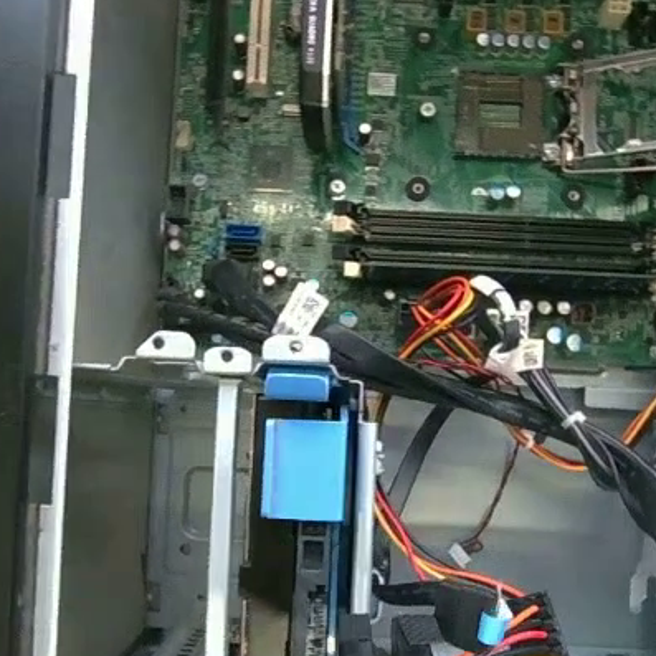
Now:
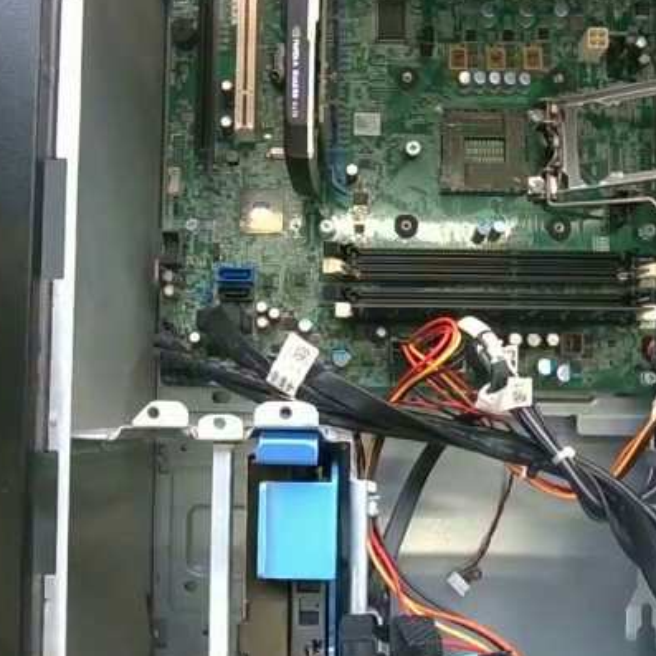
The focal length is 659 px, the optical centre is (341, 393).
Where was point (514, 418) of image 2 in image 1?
[524, 381]
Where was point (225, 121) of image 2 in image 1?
[237, 75]
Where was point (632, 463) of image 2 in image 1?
[641, 433]
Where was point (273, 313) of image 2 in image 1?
[280, 271]
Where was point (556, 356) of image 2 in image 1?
[566, 325]
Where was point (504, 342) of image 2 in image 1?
[516, 306]
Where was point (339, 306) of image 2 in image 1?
[348, 265]
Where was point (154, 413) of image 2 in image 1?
[159, 343]
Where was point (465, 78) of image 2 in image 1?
[483, 40]
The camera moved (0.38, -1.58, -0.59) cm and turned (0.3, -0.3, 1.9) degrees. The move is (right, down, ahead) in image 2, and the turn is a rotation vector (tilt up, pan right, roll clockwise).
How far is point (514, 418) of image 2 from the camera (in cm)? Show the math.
Match in image 1: (524, 381)
Lens distortion: small
Corrected for the turn = (524, 381) rotated by (-0.3, 0.3, -1.9) degrees = (527, 378)
Disparity in y = 378 − 418 = -40 px
Pixels from centre = 378 − 393 = -15 px
Depth = (focal length × move down − pixels from centre × move ahead) ÷ disparity = (659 × (-1.58) − (-15) × (-0.59)) ÷ (-40) = (-1041.22 − 8.85) ÷ (-40) = -1050.07 ÷ (-40) = 26.3 cm
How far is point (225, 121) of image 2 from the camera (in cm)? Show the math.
Match in image 1: (237, 75)
Lens distortion: small
Corrected for the turn = (237, 75) rotated by (-0.3, 0.3, -1.9) degrees = (230, 83)
Disparity in y = 83 − 121 = -38 px
Pixels from centre = 83 − 393 = -310 px
Depth = (focal length × move down − pixels from centre × move ahead) ÷ disparity = (659 × (-1.58) − (-310) × (-0.59)) ÷ (-38) = (-1041.22 − 182.9) ÷ (-38) = -1224.12 ÷ (-38) = 32.2 cm
